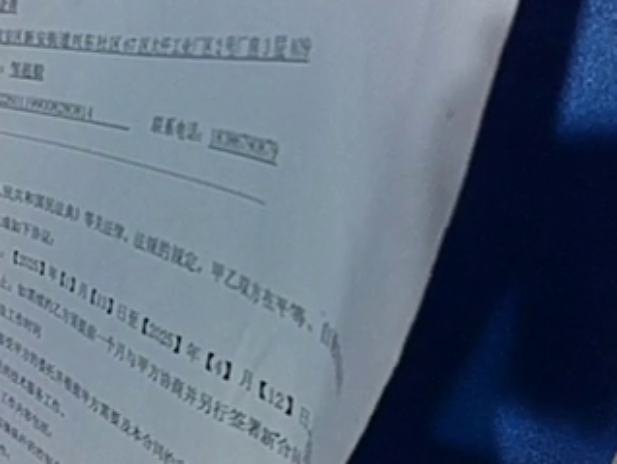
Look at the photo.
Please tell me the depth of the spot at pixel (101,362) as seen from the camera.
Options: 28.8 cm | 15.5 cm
15.5 cm
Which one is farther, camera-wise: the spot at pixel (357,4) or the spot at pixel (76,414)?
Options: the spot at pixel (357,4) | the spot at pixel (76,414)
the spot at pixel (76,414)
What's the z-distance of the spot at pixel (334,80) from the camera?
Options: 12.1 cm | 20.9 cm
12.1 cm
